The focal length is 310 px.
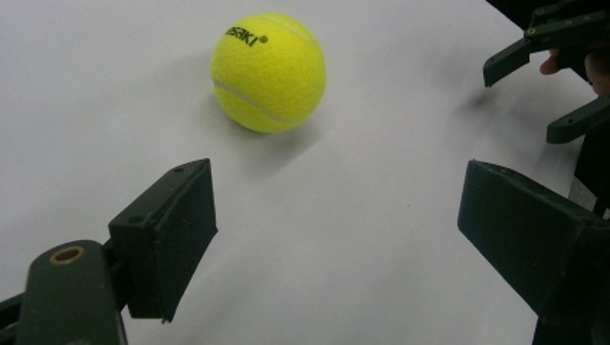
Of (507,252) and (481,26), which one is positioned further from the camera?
(481,26)

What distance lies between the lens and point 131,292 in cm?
6.9

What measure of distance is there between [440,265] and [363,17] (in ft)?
0.772

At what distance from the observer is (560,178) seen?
0.946 feet

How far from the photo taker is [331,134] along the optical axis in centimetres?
22.3

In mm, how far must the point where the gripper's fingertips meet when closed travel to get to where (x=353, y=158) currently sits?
111

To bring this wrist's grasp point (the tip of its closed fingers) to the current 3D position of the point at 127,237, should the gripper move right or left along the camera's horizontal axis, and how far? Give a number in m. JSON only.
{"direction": "left", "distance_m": 0.047}

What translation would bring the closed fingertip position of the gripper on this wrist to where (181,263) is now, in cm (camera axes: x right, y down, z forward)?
(-4.1, 2.1, -3.2)

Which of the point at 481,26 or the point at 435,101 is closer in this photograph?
the point at 435,101

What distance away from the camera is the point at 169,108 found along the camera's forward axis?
0.626 feet

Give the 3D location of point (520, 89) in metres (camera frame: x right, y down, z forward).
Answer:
(0.232, -0.090, 0.334)

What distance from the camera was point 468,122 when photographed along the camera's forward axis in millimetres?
282

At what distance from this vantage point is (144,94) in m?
0.190

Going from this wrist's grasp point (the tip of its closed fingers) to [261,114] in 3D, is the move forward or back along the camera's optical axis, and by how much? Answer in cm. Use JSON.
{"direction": "forward", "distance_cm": 5.3}

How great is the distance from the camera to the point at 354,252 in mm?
188

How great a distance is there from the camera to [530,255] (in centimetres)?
7.6

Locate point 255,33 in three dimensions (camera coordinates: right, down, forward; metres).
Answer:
(-0.024, -0.068, 0.153)

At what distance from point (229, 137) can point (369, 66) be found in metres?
0.147

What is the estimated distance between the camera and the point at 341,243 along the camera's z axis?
188 mm

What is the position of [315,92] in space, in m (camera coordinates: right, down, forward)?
(0.006, -0.043, 0.169)

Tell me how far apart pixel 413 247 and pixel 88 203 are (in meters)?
0.188

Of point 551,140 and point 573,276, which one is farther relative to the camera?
point 551,140

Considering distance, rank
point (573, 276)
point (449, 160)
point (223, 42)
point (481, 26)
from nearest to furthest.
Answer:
point (573, 276) < point (223, 42) < point (449, 160) < point (481, 26)

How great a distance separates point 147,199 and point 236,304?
0.099 meters

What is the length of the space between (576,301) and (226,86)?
0.155m

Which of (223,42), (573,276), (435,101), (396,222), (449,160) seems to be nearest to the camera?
(573,276)

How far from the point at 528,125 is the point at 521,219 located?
0.963ft
